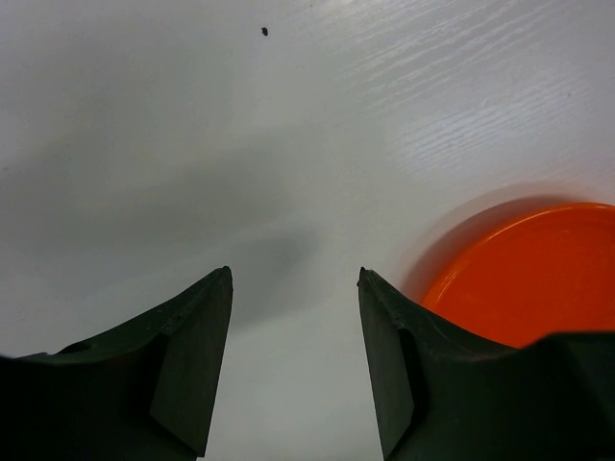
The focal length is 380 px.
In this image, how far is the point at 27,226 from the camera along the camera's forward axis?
169 millimetres

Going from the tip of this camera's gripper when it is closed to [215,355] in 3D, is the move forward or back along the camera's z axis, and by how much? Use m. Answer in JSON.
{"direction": "back", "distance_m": 0.025}

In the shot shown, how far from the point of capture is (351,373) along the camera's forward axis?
0.244 m

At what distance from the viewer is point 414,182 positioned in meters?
0.183

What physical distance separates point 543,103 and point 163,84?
0.167 m

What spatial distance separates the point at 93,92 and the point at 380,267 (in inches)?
6.10

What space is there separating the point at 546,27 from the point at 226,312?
0.175m

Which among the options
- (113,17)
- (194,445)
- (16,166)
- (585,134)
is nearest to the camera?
(194,445)

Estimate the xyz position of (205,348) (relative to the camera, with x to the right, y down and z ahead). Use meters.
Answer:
(-0.032, 0.035, 0.113)

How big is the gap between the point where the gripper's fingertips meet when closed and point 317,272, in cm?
5.3

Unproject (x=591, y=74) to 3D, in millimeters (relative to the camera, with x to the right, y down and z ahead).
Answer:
(126, -71, 168)

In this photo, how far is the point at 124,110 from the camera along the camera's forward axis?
0.495ft

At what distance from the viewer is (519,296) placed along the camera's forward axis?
0.225 meters

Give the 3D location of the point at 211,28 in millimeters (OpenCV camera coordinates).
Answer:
(-37, -76, 141)

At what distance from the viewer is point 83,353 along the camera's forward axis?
0.224 ft

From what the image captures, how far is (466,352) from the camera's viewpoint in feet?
0.215

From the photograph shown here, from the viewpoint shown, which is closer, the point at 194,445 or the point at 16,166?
the point at 194,445

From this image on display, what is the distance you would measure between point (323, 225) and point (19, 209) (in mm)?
137

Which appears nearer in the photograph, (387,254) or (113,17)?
(113,17)

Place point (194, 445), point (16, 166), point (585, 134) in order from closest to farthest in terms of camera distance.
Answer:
point (194, 445) < point (16, 166) < point (585, 134)

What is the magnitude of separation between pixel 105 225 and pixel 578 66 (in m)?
0.226

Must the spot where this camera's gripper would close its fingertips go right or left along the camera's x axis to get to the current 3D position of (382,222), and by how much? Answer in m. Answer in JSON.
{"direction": "right", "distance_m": 0.043}

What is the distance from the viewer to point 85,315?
0.196m

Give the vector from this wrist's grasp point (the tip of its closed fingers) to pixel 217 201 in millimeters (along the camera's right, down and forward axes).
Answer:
(-37, -32, 26)

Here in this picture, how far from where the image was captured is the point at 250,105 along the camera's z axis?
15.6 cm

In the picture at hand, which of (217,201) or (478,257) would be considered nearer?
(217,201)

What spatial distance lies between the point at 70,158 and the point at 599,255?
0.907 feet
